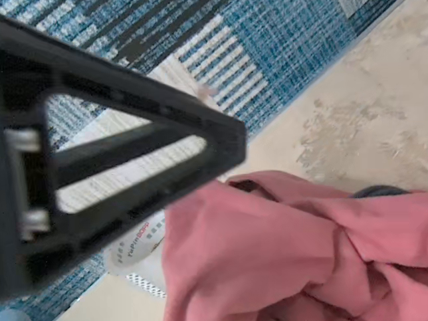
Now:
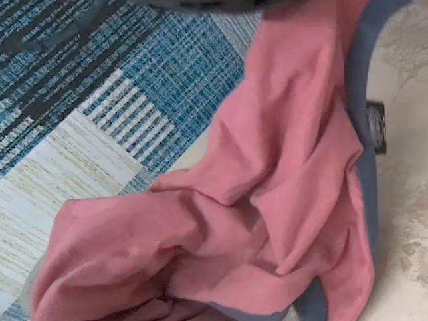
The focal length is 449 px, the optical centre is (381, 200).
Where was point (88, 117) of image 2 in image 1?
[182, 64]
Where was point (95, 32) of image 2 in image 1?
out of view
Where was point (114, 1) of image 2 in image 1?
out of view
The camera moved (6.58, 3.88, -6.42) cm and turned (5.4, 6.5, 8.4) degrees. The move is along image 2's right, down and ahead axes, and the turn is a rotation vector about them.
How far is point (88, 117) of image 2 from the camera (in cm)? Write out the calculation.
Match in image 1: (182, 64)
Lens distortion: small, but non-square pixels can throw off triangulation
Depth by eye ≈ 57.5 cm
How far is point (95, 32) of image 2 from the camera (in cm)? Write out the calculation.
Match in image 1: out of view, so can't triangulate
Depth by eye ≈ 55.4 cm
